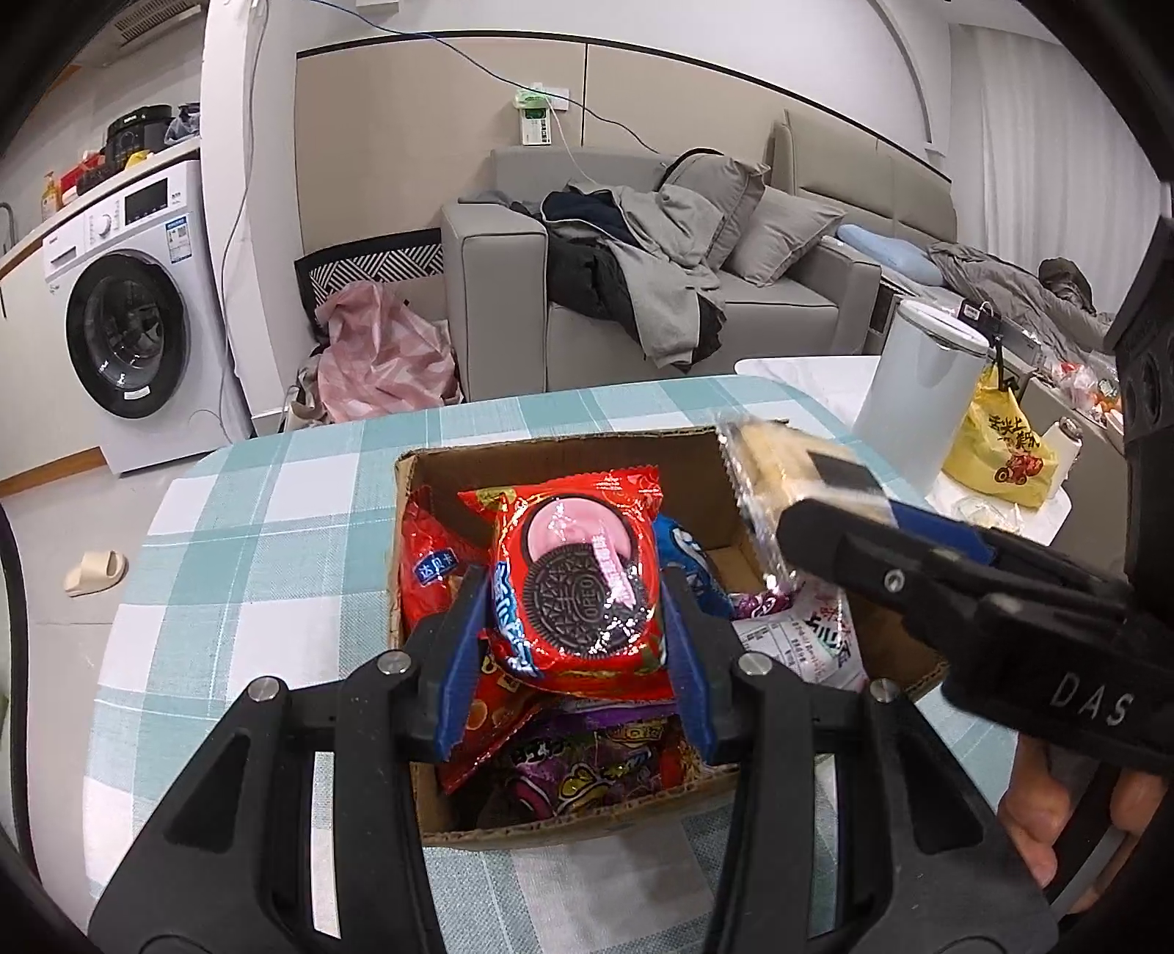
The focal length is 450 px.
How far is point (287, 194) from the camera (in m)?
1.298
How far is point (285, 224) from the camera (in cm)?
131.6
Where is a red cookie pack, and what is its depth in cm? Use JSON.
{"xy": [577, 577], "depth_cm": 12.0}
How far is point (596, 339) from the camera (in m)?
1.367
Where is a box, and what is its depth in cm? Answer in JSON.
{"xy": [698, 498], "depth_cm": 30.5}
